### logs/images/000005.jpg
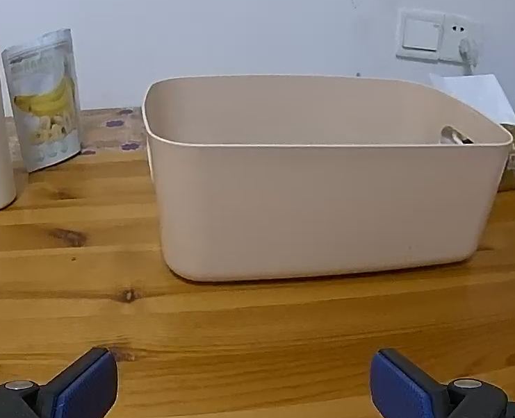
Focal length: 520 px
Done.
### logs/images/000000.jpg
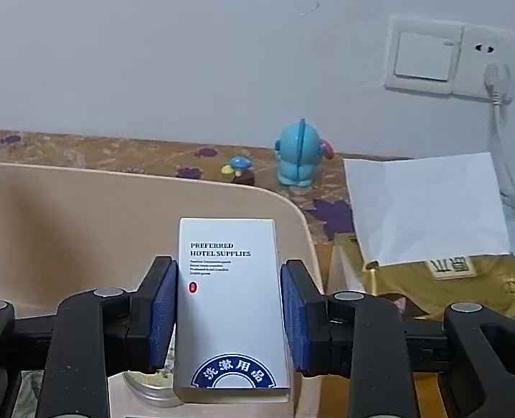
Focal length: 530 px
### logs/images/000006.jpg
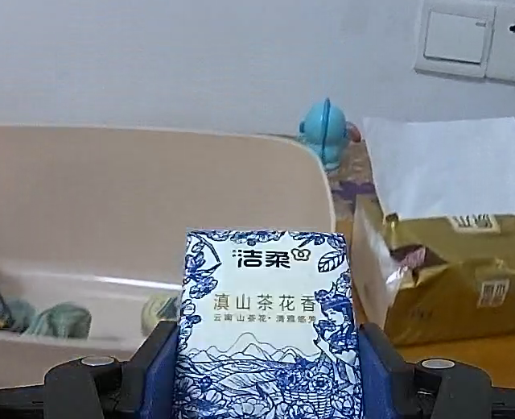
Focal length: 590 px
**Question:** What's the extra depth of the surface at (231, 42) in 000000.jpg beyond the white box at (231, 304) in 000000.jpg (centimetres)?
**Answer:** 46.2 cm

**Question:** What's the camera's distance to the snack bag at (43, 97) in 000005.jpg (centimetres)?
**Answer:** 56.9 cm

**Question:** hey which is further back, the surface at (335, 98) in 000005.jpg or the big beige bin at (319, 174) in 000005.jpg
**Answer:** the surface at (335, 98) in 000005.jpg

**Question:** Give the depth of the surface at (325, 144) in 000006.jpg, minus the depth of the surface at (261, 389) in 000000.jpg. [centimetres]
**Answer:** 48.7 cm

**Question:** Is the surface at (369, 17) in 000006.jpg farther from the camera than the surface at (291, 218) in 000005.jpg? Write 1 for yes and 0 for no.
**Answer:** 1

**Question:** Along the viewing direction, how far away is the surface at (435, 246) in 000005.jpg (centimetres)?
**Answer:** 40.8 cm

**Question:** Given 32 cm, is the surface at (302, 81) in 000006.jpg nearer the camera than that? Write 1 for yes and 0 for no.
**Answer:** 0

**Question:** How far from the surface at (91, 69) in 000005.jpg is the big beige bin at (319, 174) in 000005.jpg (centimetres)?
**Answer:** 56.3 cm

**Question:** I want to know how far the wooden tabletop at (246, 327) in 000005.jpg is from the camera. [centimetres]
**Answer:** 35.8 cm

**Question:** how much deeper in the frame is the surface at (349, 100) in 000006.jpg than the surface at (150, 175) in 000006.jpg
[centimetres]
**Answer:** 29.5 cm

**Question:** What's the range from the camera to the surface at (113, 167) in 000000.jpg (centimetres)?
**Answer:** 59.0 cm

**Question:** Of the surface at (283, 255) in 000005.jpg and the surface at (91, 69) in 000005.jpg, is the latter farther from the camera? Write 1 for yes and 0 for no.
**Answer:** 1

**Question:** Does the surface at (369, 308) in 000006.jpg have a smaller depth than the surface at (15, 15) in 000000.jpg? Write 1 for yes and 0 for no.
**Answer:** 1

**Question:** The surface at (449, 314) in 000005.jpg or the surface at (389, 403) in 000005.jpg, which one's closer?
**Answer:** the surface at (389, 403) in 000005.jpg

